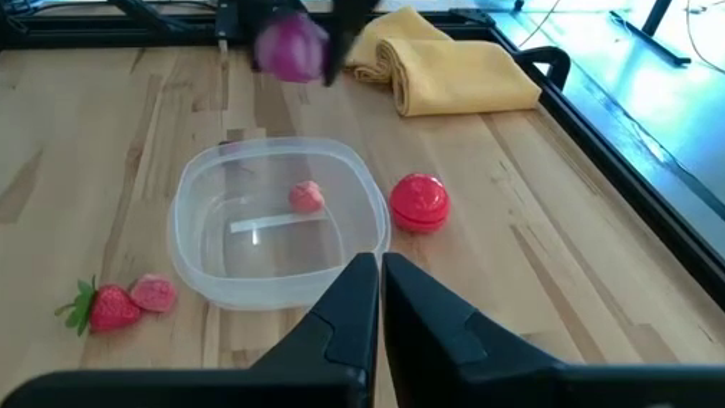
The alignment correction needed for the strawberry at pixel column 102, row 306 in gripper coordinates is 7 inches to the left and 5 inches down.
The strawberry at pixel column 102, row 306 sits 12 inches from the gripper's fingertips.
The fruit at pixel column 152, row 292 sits 12 inches from the gripper's fingertips.
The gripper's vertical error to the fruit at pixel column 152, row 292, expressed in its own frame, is 6 inches down.
